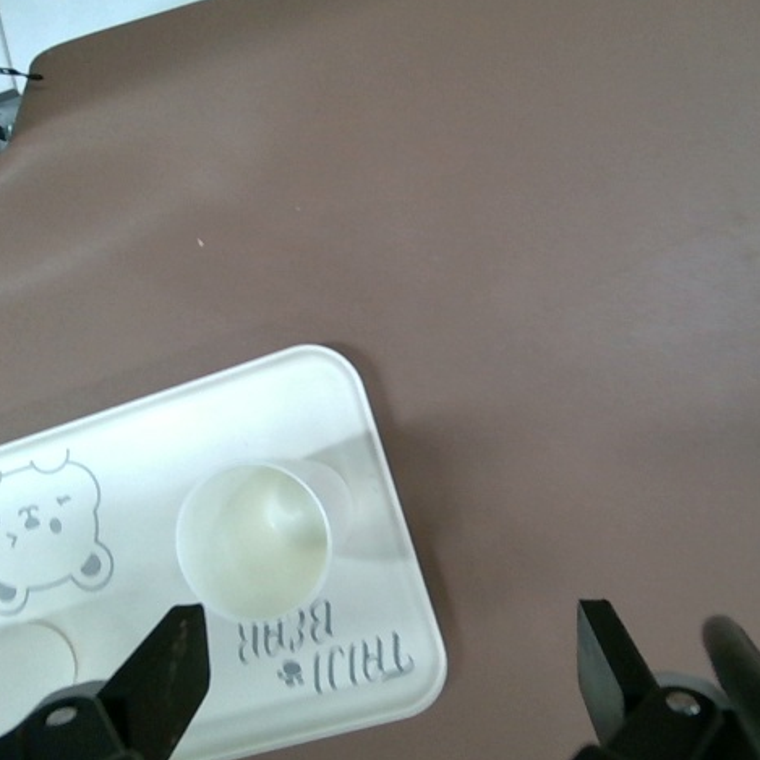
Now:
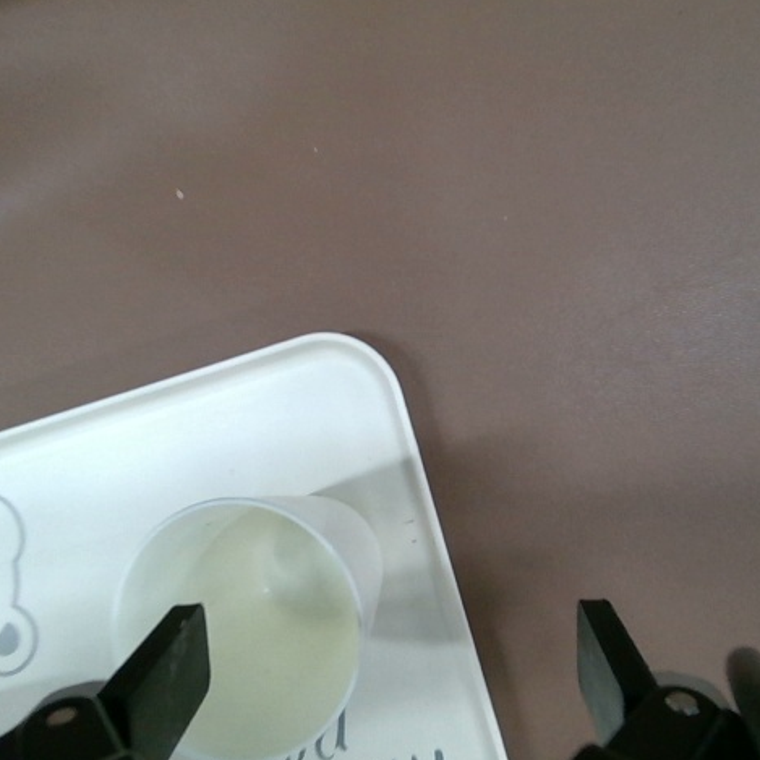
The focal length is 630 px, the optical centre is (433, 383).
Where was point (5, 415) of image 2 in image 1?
[81, 406]
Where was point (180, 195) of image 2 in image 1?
[201, 243]
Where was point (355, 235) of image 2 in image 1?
[328, 272]
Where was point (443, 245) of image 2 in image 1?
[391, 278]
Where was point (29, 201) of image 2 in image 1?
[90, 249]
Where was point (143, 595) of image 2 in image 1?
[192, 524]
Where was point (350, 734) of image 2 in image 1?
[334, 623]
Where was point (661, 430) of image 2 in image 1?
[547, 408]
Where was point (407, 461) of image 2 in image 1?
[368, 434]
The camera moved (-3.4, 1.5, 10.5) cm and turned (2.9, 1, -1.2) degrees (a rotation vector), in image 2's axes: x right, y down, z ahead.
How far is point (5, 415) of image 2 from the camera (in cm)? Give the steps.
Match in image 1: (81, 406)
Lens distortion: small
With the camera's turn undone = (81, 406) rotated by (-2.9, -1, 1.2) degrees = (65, 431)
Disparity in x = 65 - 5 = 60 px
Pixels from centre = 65 - 433 = -368 px
Depth = (focal length * move right - pixels from centre * move ahead) / disparity = (630 * (-3.4) - (-368) * 10.5) / 60 = (-2142 - (-3864)) / 60 = 1722 / 60 = 28.7 cm
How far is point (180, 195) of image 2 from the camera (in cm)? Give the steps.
Match in image 1: (201, 243)
Lens distortion: small
With the camera's turn undone = (201, 243) rotated by (-2.9, -1, 1.2) degrees = (193, 270)
Disparity in y = 270 - 195 = 75 px
Pixels from centre = 270 - 383 = -113 px
Depth = (focal length * move down - pixels from centre * move ahead) / disparity = (630 * 1.5 - (-113) * 10.5) / 75 = (945 - (-1186.5)) / 75 = 2131.5 / 75 = 28.4 cm
